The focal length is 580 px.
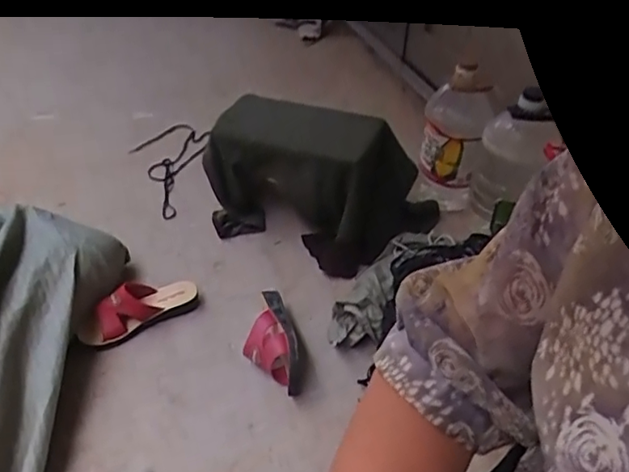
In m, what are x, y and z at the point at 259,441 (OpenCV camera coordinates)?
(-0.090, 0.334, 0.937)

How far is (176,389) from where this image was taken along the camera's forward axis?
40.88 inches

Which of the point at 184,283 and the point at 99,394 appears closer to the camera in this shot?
the point at 99,394

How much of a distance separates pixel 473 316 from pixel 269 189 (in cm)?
118.4

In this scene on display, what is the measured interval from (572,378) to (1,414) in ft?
2.81

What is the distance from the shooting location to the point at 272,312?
1.08 metres

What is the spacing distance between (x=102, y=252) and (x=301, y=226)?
0.45 meters

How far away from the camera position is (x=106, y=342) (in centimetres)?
109.8

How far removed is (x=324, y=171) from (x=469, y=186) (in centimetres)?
37.4

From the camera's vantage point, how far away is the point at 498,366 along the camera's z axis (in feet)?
1.05

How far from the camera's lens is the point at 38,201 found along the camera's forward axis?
91.35 inches

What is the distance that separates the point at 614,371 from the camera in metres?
0.23

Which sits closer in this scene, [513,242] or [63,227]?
[513,242]

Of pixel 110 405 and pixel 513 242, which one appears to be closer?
pixel 513 242

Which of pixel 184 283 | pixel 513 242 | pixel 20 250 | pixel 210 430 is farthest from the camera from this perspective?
pixel 184 283

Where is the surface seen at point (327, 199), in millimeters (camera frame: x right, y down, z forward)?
(28, -77, 1210)

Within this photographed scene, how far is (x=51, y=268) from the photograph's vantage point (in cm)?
107.6

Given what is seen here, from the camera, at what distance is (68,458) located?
3.058 ft

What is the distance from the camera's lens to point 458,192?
1427mm

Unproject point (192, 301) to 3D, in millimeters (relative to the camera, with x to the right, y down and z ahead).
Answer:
(-250, 135, 1180)

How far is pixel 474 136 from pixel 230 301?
64.8cm

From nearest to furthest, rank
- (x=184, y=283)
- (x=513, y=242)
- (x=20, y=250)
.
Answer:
(x=513, y=242) < (x=20, y=250) < (x=184, y=283)

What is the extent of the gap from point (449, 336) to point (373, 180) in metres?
0.94
